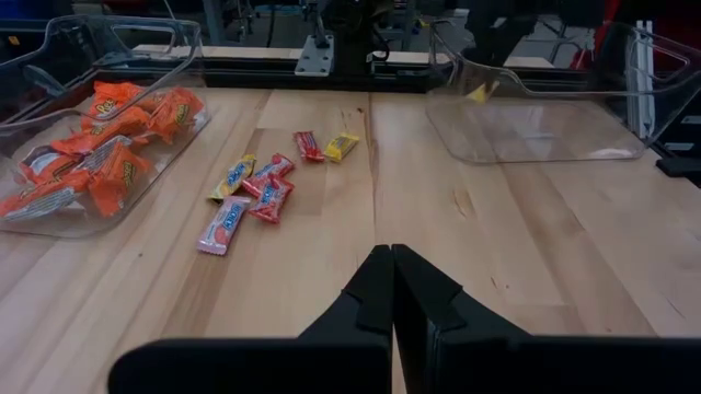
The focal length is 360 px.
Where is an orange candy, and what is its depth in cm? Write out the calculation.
Pixel: (125, 165)
Opposite edges: (97, 206), (134, 154)
Size in pixels = √((134 − 97)² + (206 − 154)²) = 64 px
Physical size ≈ 5.7 cm
Distance from the camera = focal length × physical size ÷ size in pixels = 360 × 5.7 ÷ 64 = 32.1 cm
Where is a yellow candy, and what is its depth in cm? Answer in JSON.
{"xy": [342, 143], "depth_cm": 38.8}
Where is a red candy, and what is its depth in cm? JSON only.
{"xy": [278, 187], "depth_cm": 32.3}
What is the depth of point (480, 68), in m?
0.311
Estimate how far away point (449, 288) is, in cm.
7.5
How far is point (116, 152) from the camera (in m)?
0.313
